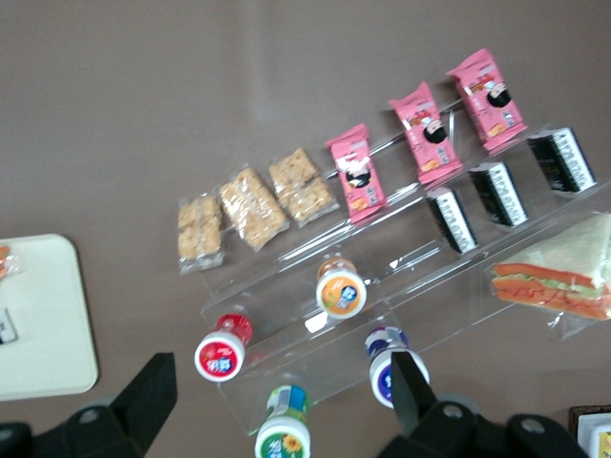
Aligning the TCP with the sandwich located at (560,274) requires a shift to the right.
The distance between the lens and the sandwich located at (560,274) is 335 mm.
